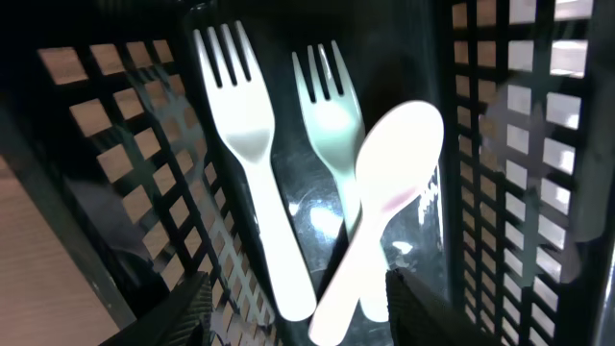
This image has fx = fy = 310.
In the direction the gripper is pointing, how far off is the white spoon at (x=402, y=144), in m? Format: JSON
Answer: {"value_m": 0.053}
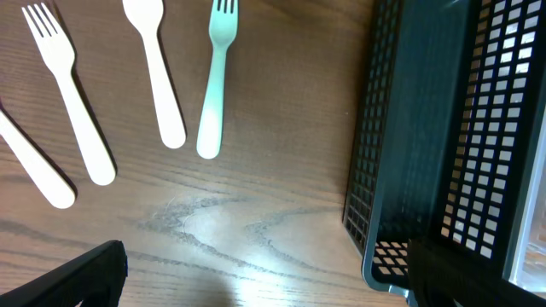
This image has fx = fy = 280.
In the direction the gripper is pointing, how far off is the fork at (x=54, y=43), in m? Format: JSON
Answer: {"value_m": 0.188}
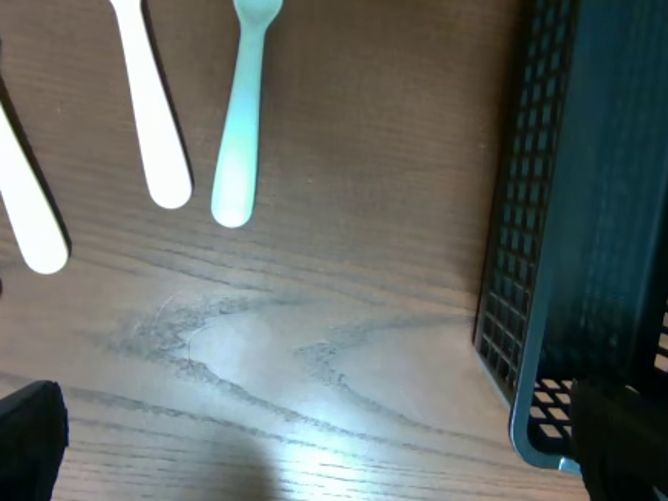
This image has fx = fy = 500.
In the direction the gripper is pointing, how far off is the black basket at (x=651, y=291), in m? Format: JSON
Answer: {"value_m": 0.176}
